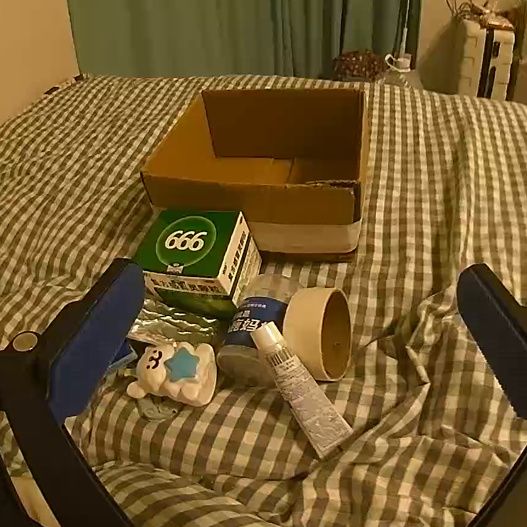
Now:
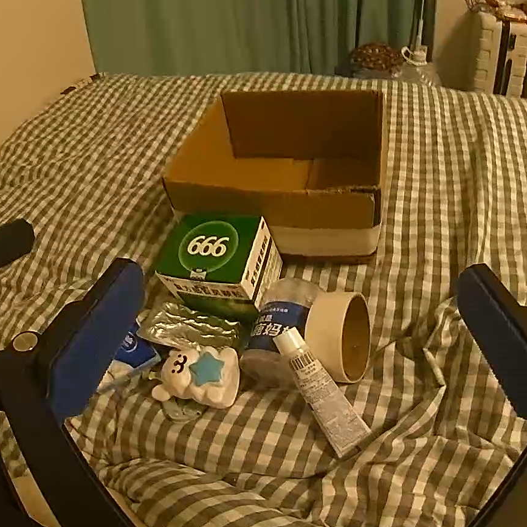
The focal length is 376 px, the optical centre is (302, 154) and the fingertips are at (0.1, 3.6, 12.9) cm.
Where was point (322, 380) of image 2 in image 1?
[301, 377]
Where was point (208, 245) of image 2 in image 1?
[185, 240]
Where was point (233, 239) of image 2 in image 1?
[211, 234]
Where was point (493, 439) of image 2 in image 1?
[481, 437]
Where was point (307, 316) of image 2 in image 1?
[285, 312]
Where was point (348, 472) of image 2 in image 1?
[330, 473]
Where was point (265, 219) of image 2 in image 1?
[244, 214]
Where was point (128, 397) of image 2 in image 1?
[103, 395]
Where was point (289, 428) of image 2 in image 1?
[267, 427]
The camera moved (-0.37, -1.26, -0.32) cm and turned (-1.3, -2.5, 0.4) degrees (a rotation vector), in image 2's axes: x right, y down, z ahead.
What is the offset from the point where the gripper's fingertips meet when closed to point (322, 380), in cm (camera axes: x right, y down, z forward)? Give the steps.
In image 1: (301, 377)
Lens distortion: too large to triangulate
Depth ~ 23.4 cm
Right of the camera ~ 1.4 cm
Down from the camera ~ 16.2 cm
From the fingertips = (right, down, depth) - fingertips = (1.4, 16.2, 23.4) - (0.1, 3.6, 12.9) = (1.3, 12.6, 10.5) cm
Is that point where the fingertips would close? no
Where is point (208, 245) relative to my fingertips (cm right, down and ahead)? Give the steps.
In image 1: (185, 240)
Lens distortion: small
Corrected for the turn = (185, 240) rotated by (1.3, 2.5, -0.4) degrees = (204, 231)
Shift in y = 231 - 245 = -14 px
Pixels from centre = 231 - 154 = 77 px
Depth = (focal length * move down - pixels from centre * move ahead) / shift = (376 * (-1.26) - 77 * (-0.32)) / (-14) = (-473.76 - (-24.64)) / (-14) = -449.12 / (-14) = 32.1 cm
Right of the camera ~ -8.4 cm
Down from the camera ~ 8.1 cm
From the fingertips = (right, down, depth) - fingertips = (-8.4, 8.1, 32.1) - (0.1, 3.6, 12.9) = (-8.5, 4.5, 19.2) cm
Is that point where the fingertips would close? no
